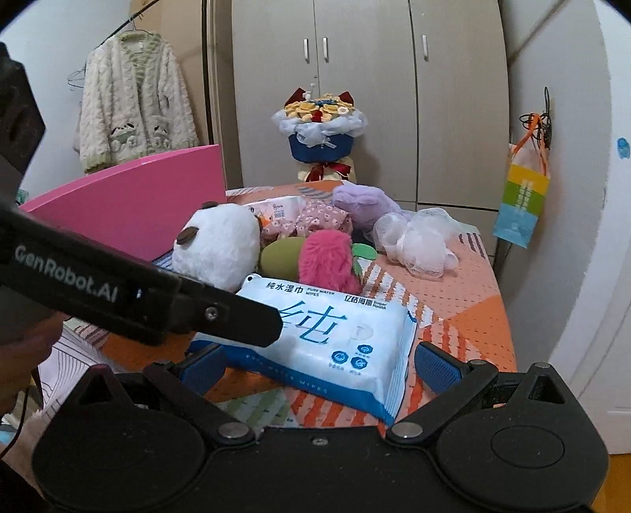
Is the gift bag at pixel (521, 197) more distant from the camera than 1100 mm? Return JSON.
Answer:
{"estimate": false}
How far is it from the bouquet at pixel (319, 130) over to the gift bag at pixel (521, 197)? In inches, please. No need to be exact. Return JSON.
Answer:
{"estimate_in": 22}
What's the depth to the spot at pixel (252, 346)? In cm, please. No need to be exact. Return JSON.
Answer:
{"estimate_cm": 15}
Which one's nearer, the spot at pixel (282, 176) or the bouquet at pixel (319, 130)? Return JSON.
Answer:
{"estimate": "bouquet at pixel (319, 130)"}
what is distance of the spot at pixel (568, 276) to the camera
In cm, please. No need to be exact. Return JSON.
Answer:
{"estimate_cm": 45}
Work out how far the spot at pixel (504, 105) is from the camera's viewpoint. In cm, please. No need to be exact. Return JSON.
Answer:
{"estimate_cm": 76}
